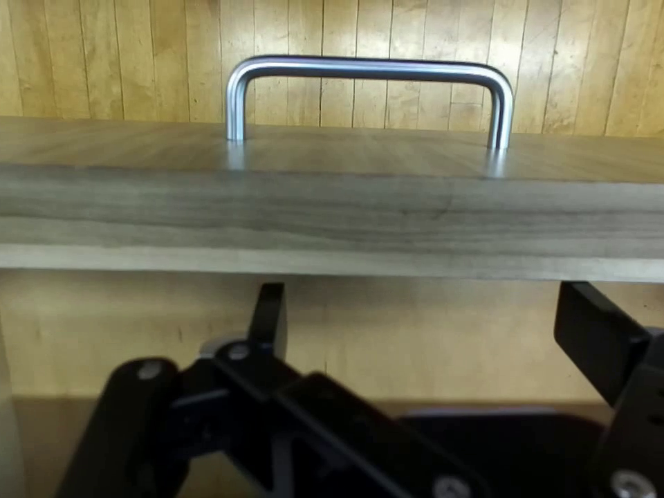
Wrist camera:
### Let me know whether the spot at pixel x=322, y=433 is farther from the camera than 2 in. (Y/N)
Y.

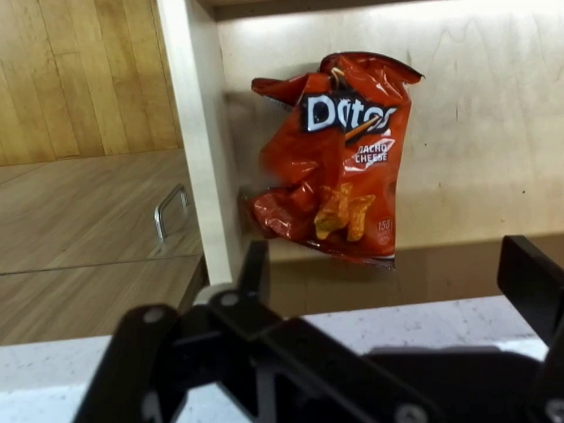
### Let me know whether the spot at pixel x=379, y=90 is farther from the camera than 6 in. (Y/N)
Y.

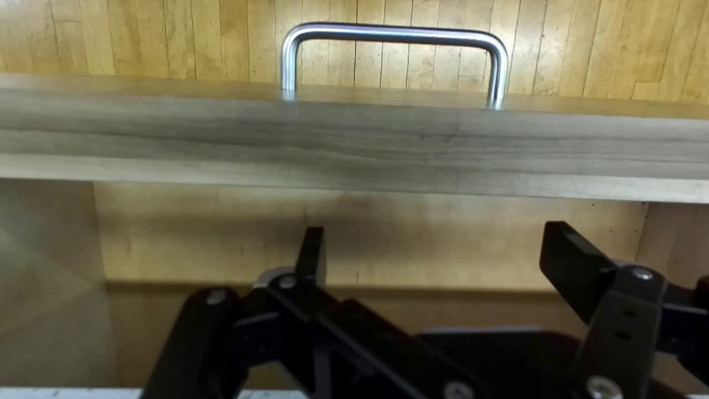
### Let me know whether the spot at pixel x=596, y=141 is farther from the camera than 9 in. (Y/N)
N.

